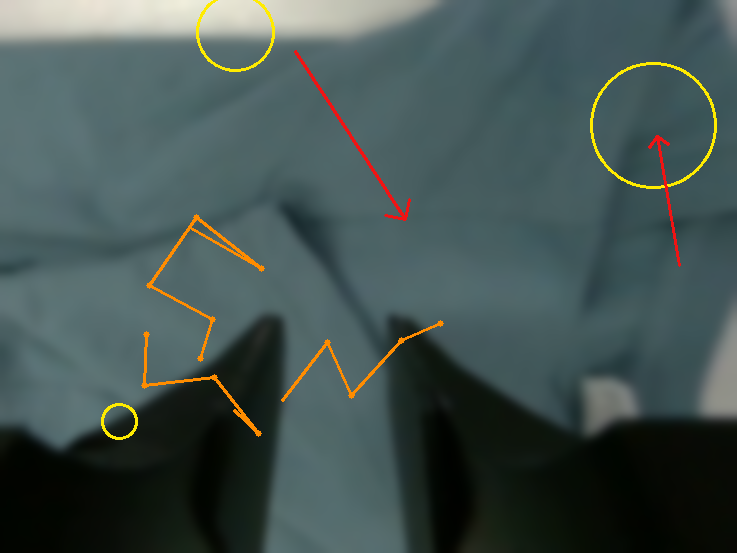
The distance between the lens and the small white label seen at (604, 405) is 21.8 centimeters.
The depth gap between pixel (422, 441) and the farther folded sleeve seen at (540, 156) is 12.4 centimeters.
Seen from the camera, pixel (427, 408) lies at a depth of 8.9 centimeters.
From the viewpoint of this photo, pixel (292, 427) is 24.2 centimeters away.
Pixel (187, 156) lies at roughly 21.7 centimeters from the camera.
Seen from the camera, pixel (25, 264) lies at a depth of 23.1 centimeters.
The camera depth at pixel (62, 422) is 24.7 centimeters.
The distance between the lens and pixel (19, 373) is 24.0 centimeters.
